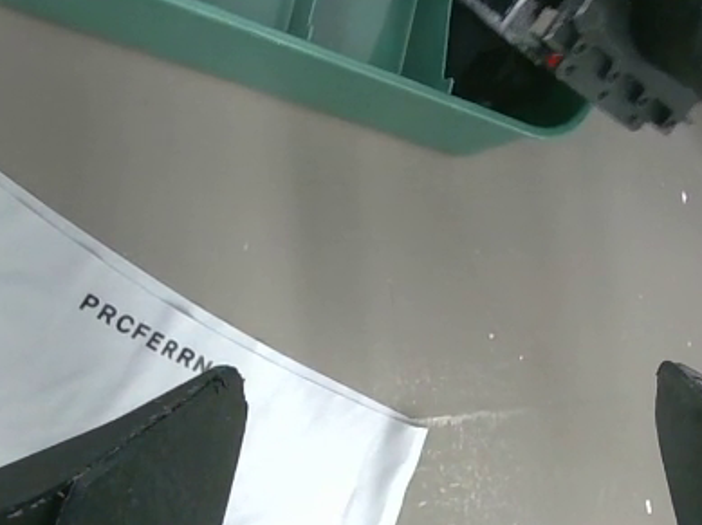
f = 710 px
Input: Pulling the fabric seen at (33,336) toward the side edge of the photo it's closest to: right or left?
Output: Left.
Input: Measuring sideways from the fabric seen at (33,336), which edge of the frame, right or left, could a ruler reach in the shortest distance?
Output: Left.
